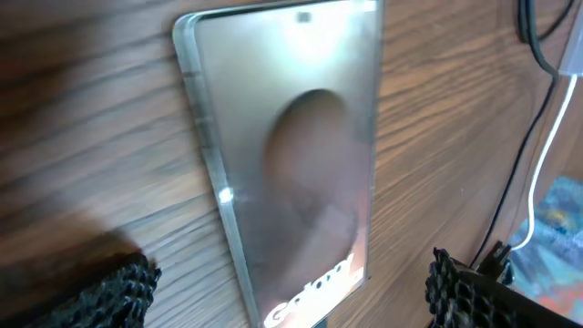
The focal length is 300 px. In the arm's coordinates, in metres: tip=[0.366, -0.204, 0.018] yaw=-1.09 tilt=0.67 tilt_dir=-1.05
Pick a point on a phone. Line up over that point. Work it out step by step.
Phone: pixel (280, 58)
Spot straight below the gripper: (248, 230)
Gap right in the image ≈ 0.014 m
Gap up in the image ≈ 0.061 m
Image right, in the arm's axes = (cos(yaw), sin(yaw)) = (cos(-1.09), sin(-1.09)) = (0.462, -0.887)
Image up, in the arm's axes = (-sin(yaw), cos(yaw)) = (0.887, 0.462)
Move = gap right * image right + gap up * image up = 0.014 * (0.462, -0.887) + 0.061 * (0.887, 0.462) = (0.061, 0.016) m
New position = tip + move = (0.366, -0.204) + (0.061, 0.016) = (0.427, -0.188) m
Distance to move = sqrt(0.061^2 + 0.016^2) = 0.063 m
Lined up before the move (within 0.02 m)? 0.063 >= 0.02, so no
